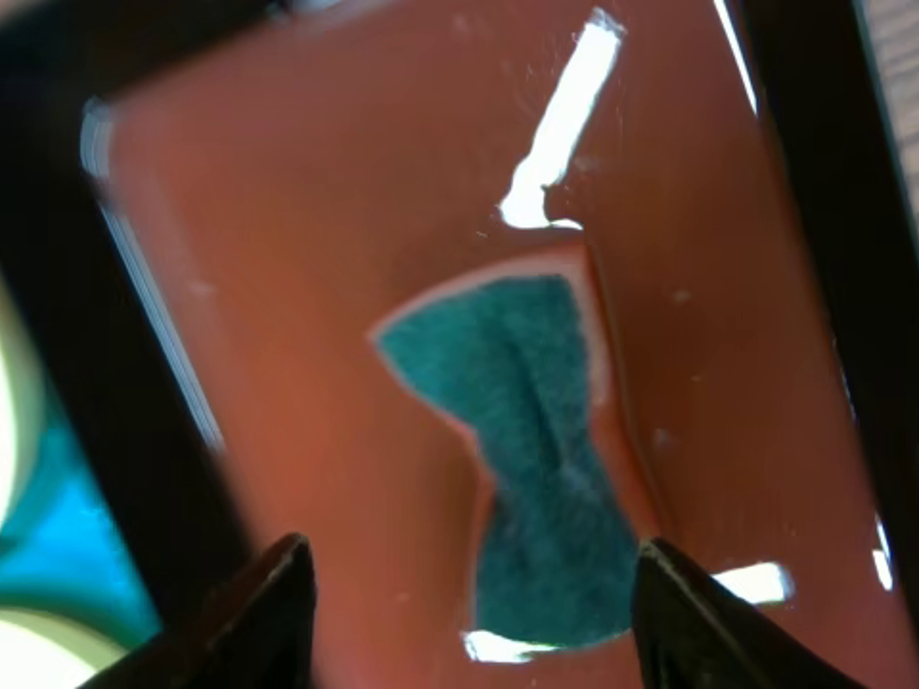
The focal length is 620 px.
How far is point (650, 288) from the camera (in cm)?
15.3
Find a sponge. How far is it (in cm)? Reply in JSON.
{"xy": [523, 460], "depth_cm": 14.3}
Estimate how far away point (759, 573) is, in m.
0.162
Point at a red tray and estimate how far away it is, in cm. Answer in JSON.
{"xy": [343, 228], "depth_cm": 16.5}
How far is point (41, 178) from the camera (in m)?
0.160
